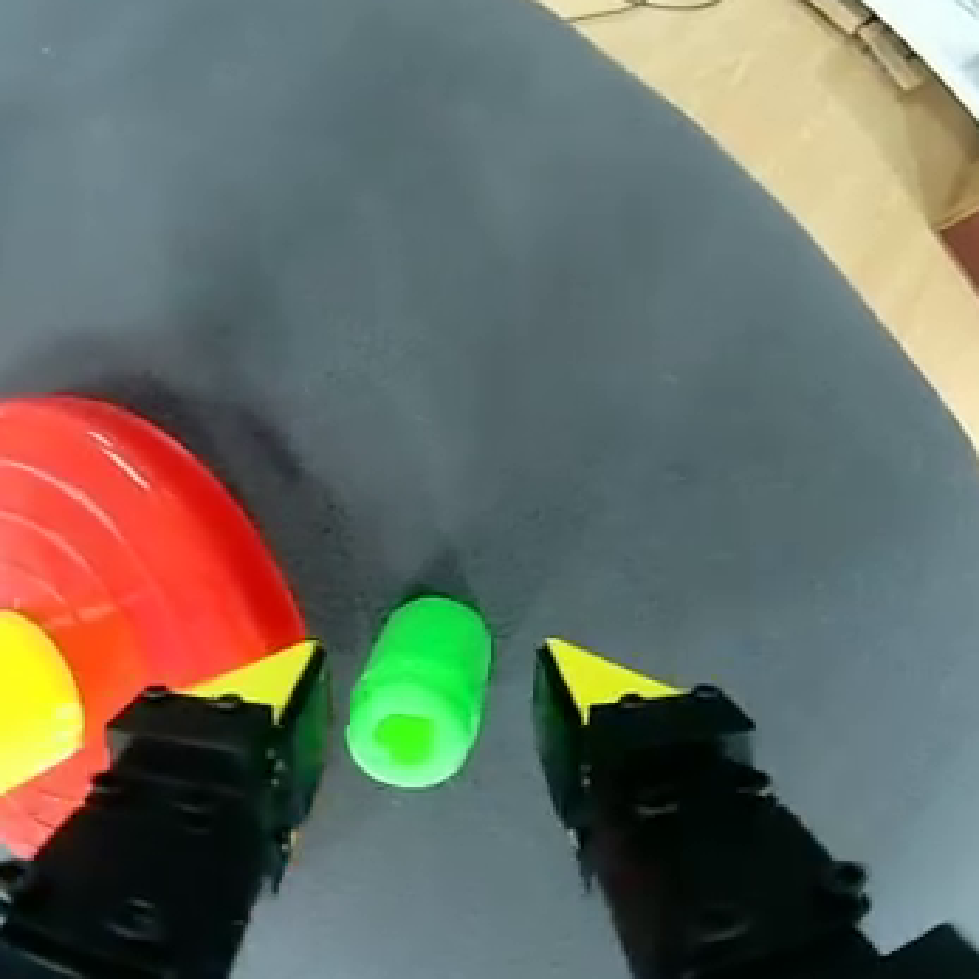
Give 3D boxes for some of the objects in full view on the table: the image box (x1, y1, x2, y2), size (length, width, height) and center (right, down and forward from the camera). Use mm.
1. green plastic cylinder: [347, 595, 491, 790], [26, 22, 51], [-11, 38, 120] mm

